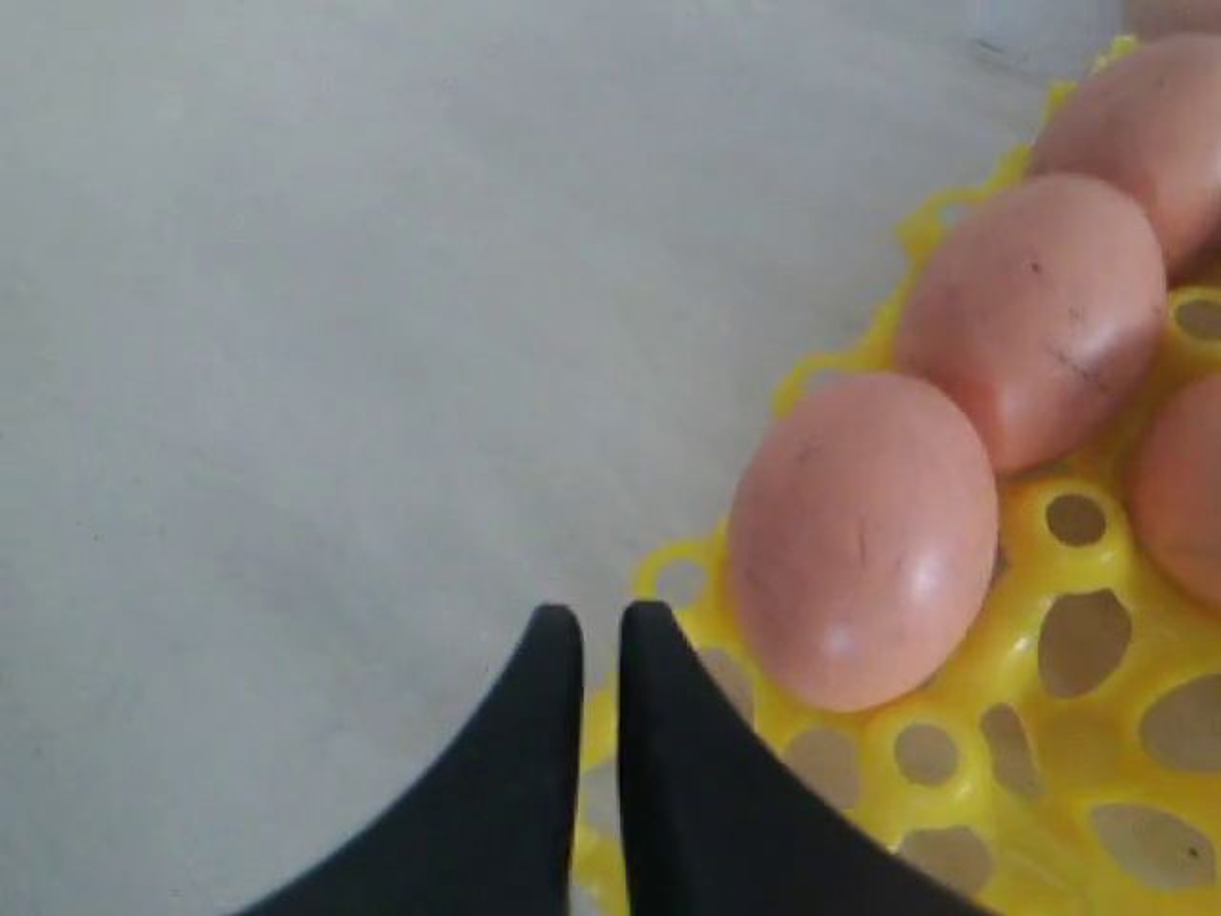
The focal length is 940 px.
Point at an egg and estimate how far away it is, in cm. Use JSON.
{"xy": [863, 541], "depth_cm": 14.4}
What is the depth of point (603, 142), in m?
0.289
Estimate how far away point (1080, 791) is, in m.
0.173
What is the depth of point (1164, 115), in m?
0.175
